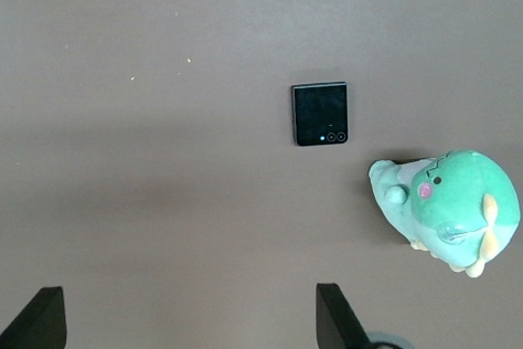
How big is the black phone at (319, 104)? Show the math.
Actual size ~ 8.2 cm
Endpoints: (318, 82), (321, 143)
Size in the image = sqrt((321 - 318)**2 + (143 - 82)**2) = 61 px
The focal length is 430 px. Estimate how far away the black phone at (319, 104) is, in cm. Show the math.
Depth = focal length * actual size / size in the image = 430 * 8.2 / 61 = 57.8 cm
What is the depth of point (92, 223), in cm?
62.0
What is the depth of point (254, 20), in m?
0.566
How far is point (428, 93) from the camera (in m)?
0.575
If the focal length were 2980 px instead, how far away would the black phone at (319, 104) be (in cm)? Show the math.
Depth = focal length * actual size / size in the image = 2980 * 8.2 / 61 = 400.6 cm
